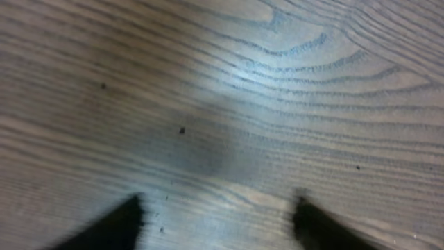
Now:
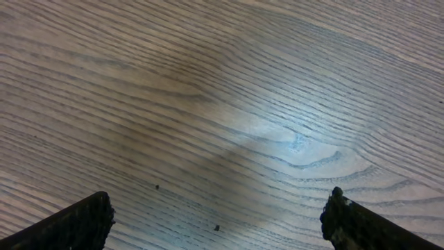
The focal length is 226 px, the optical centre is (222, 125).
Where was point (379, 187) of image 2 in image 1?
[365, 76]
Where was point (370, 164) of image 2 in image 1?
[358, 49]
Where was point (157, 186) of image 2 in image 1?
[102, 85]
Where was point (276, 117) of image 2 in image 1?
out of view
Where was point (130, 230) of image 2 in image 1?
[78, 139]
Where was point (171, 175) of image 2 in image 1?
[118, 69]
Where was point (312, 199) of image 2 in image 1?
[291, 92]
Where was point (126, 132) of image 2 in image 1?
[46, 12]
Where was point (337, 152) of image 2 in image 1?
[322, 34]
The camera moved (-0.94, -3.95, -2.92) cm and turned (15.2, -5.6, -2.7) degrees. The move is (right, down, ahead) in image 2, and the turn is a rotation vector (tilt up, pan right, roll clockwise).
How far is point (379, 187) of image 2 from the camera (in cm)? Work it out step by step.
Same point in image 1: (365, 76)
Lens distortion: small
Without the rotation = (365, 76) rotated by (-15.2, 5.6, 2.7) degrees = (396, 143)
Shift in y = 143 - 187 = -44 px
Pixels from centre = 143 - 125 = 18 px
Depth = (focal length · move down - pixels from centre · move ahead) / shift = (226 · (-3.95) - 18 · (-2.92)) / (-44) = (-892.7 - (-52.56)) / (-44) = -840.14 / (-44) = 19.1 cm
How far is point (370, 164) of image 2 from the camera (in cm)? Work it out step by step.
Same point in image 1: (358, 49)
Lens distortion: small
Without the rotation = (358, 49) rotated by (-15.2, 5.6, 2.7) degrees = (384, 116)
Shift in y = 116 - 164 = -48 px
Pixels from centre = 116 - 125 = -9 px
Depth = (focal length · move down - pixels from centre · move ahead) / shift = (226 · (-3.95) - (-9) · (-2.92)) / (-48) = (-892.7 - 26.28) / (-48) = -918.98 / (-48) = 19.1 cm
